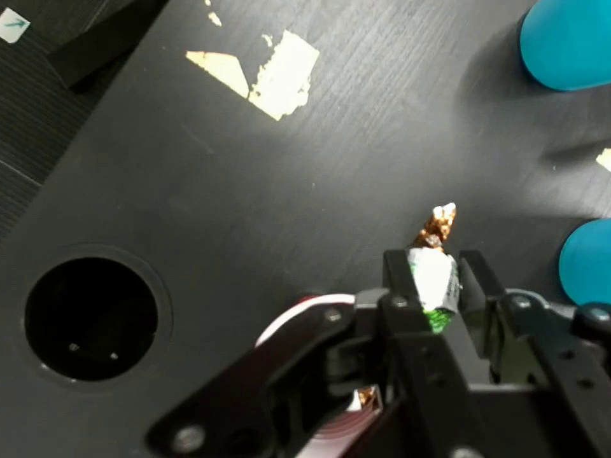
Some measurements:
- Tell me how far into the scene point x=33, y=371 sits, measured from the camera. (in cm) Don't use digits.
- twenty-seven centimetres
- How far is the sweet at pixel x=435, y=283 from where the picture was taken, in cm? Don't use digits.
- sixteen centimetres
- Could you work out the distance between point x=143, y=421 and the sweet at pixel x=435, y=283, in cm? Don't use digits.
- twenty centimetres
- how far away is point x=143, y=421 from the camera in this shot
(in cm) Don't use digits.
- twenty-eight centimetres
- Find the distance between point x=153, y=229 and point x=604, y=268. (in cm) Don't use digits.
- twenty-five centimetres
- I want to know how far point x=153, y=229 is from the camera. (in cm) Don't use digits.
- twenty-eight centimetres
- Tell me: point x=544, y=429 or point x=604, y=268, which is nearer the camera?
- point x=544, y=429
- How far back from the lens is point x=490, y=35, in cm? Don't use digits.
- twenty-nine centimetres
